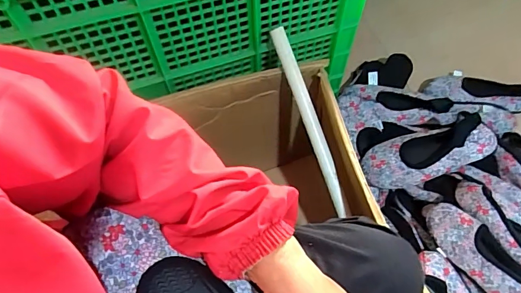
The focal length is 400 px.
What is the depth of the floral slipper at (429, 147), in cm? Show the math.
Edges: (365, 177), (493, 132)
Real size parallel to the image plane: about 26.4 cm
Size in pixels = sqrt((493 - 365)^2 + (177 - 132)^2) = 136 px
Depth = focal length * real size / size in pixels = 400 * 26.4 / 136 = 77.6 cm
